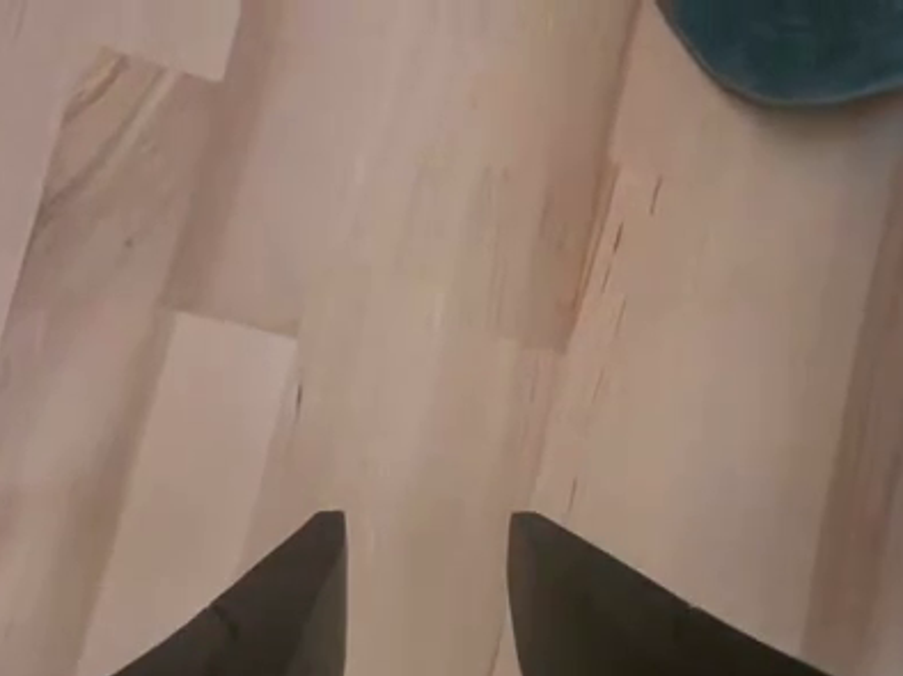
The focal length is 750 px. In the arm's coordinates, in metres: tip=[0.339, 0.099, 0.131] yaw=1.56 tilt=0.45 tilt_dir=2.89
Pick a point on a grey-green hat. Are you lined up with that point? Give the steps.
Grey-green hat: at (801, 53)
Going straight down, the gripper lands at: (349, 505)
Error right in the image ≈ 0.156 m
Error up in the image ≈ 0.158 m
Image right, in the arm's axes = (cos(yaw), sin(yaw)) = (cos(1.56), sin(1.56)) = (0.011, 1.000)
Image up, in the arm's axes = (-sin(yaw), cos(yaw)) = (-1.000, 0.011)
Move = error right · image right + error up · image up = 0.156 · (0.011, 1.000) + 0.158 · (-1.000, 0.011) = (-0.156, 0.158) m
Goal = tip + move = (0.339, 0.099) + (-0.156, 0.158) = (0.183, 0.257) m
Length of the move = √((-0.156)² + 0.158²) = 0.222 m
Lined up (within 0.02 m)? 0.222 ≥ 0.02, so no
